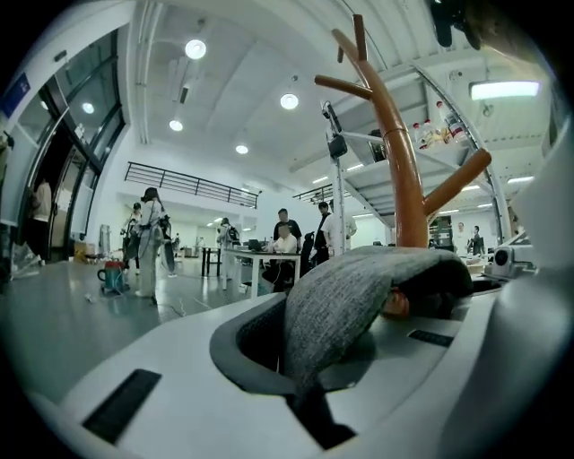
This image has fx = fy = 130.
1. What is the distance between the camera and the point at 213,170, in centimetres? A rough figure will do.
Around 492 centimetres
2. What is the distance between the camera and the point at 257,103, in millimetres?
Around 3180 millimetres
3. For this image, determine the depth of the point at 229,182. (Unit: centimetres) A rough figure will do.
Around 537 centimetres
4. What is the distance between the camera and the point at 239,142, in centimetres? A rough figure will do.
Around 478 centimetres
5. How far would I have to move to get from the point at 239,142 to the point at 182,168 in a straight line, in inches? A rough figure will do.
Around 97 inches
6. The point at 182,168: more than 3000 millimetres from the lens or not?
Yes
